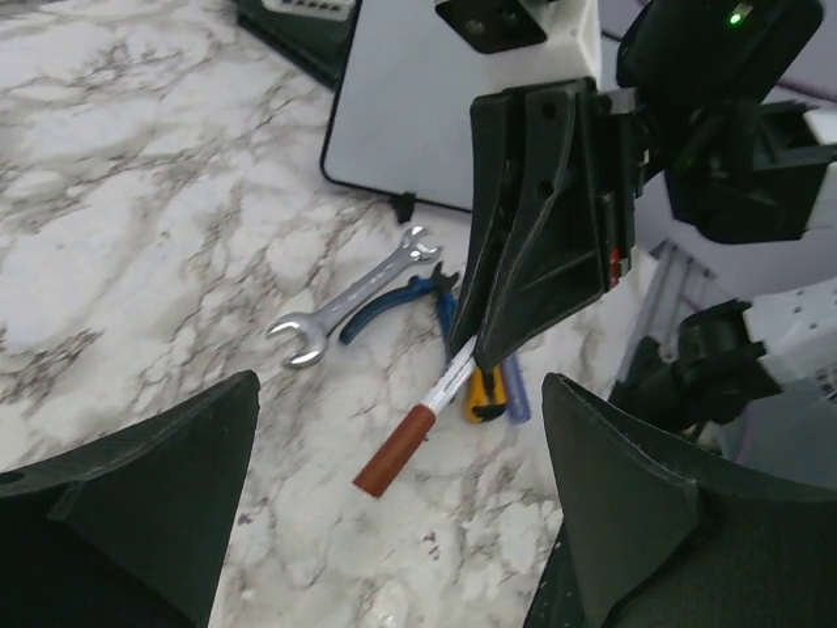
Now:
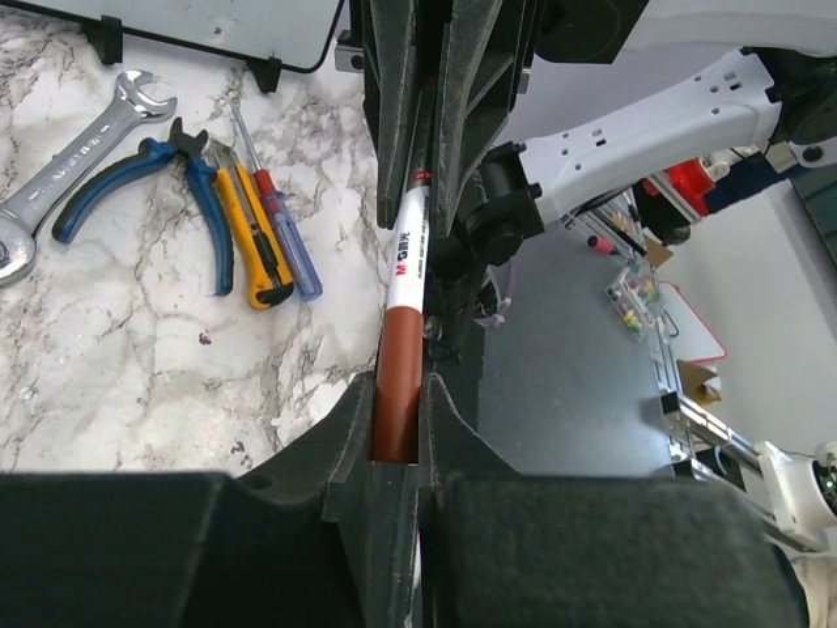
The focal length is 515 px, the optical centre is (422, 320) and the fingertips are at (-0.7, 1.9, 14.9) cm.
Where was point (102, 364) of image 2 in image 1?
[347, 438]
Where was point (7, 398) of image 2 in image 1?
[284, 446]
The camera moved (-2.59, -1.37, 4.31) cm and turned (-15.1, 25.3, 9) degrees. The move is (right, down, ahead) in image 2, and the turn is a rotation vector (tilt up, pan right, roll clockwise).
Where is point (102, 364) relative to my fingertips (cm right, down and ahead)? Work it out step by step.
Same point in image 1: (347, 438)
Lens distortion: small
Corrected for the turn = (347, 438) rotated by (15.1, -25.3, -9) degrees = (100, 338)
Parallax in y = 338 - 364 = -26 px
Pixels from centre = 338 - 320 = 18 px
Depth = (focal length * move down - pixels from centre * move ahead) / parallax = (515 * (-1.37) - 18 * 4.31) / (-26) = (-705.55 - 77.58) / (-26) = -783.13 / (-26) = 30.1 cm
Right of the camera: about -18.9 cm
Down from the camera: about 2.6 cm
Offset = (right, down, depth) - fingertips = (-18.9, 2.6, 30.1) - (-0.7, 1.9, 14.9) = (-18.2, 0.7, 15.2) cm
Is that point where the fingertips would close? no
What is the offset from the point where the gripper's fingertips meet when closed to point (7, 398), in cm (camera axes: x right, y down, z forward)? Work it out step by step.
Same point in image 1: (284, 446)
Lens distortion: small
Corrected for the turn = (284, 446) rotated by (15.1, -25.3, -9) degrees = (16, 364)
Parallax in y = 364 - 398 = -34 px
Pixels from centre = 364 - 320 = 44 px
Depth = (focal length * move down - pixels from centre * move ahead) / parallax = (515 * (-1.37) - 44 * 4.31) / (-34) = (-705.55 - 189.64) / (-34) = -895.19 / (-34) = 26.3 cm
Right of the camera: about -21.6 cm
Down from the camera: about 4.1 cm
Offset = (right, down, depth) - fingertips = (-21.6, 4.1, 26.3) - (-0.7, 1.9, 14.9) = (-20.9, 2.2, 11.4) cm
Is that point where the fingertips would close? no
